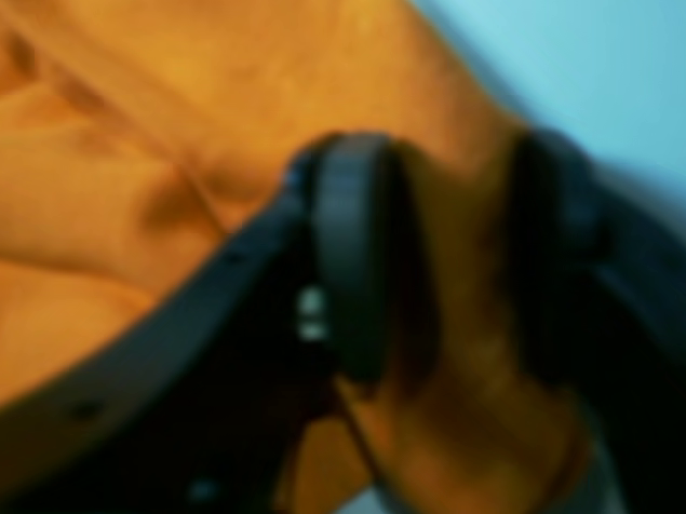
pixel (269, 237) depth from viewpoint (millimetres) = 90
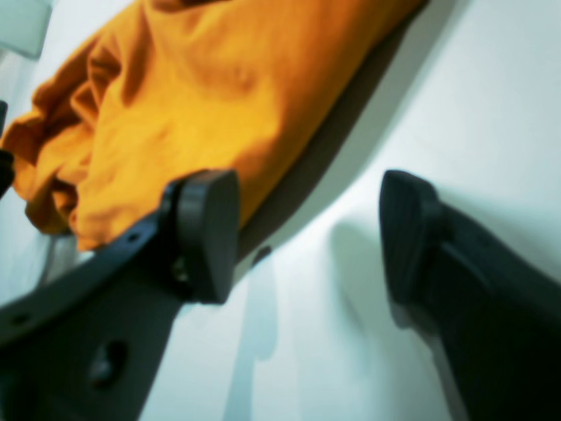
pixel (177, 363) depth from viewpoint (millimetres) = 181
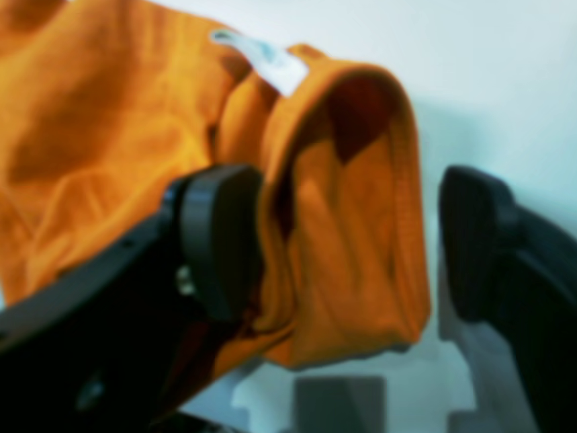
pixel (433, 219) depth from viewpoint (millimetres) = 117
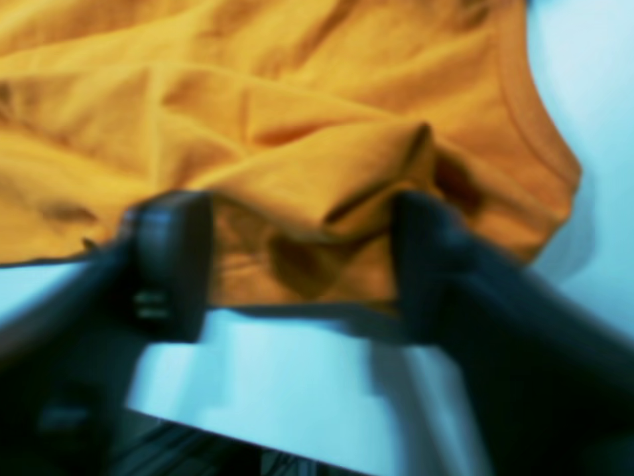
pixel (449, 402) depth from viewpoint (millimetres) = 139
